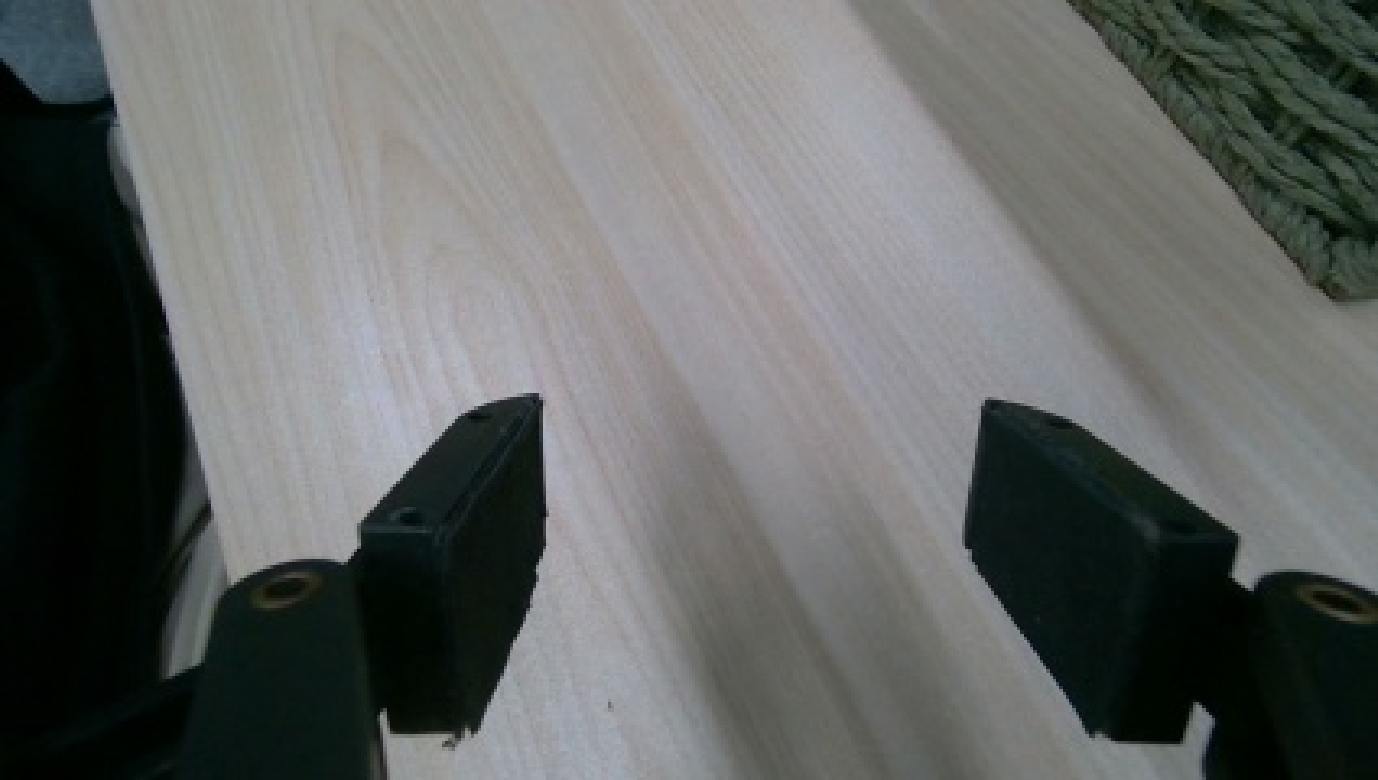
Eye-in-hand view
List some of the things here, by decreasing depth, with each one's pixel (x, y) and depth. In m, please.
- black fabric: [92, 437]; 0.236 m
- green woven placemat: [1282, 95]; 0.126 m

